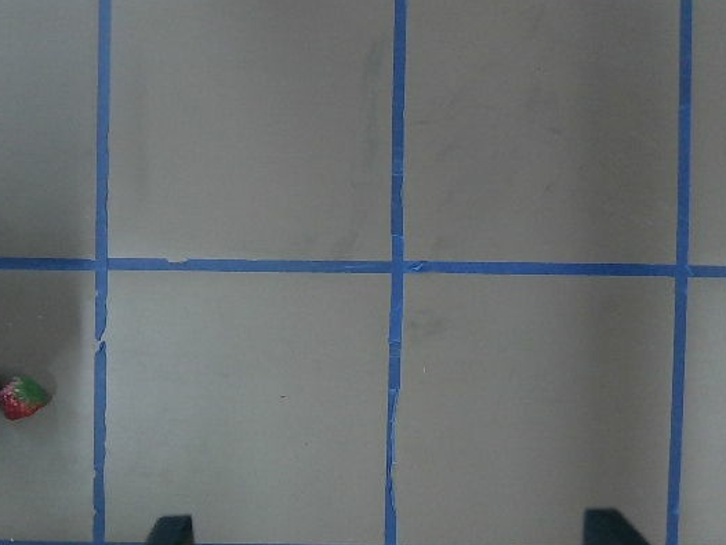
- distance camera to the surface at x=272, y=276: 529 mm
- range the surface at x=115, y=462 to the surface at x=602, y=529: 474 mm
- depth reading for the surface at x=207, y=108: 529 mm
- the surface at x=602, y=529 depth (from camera): 135 mm
- sensor-to-surface at x=428, y=242 distance: 536 mm
- depth to the surface at x=461, y=188: 538 mm
- the surface at x=207, y=108–the surface at x=428, y=242 distance: 213 mm
- camera range to the surface at x=115, y=462: 519 mm
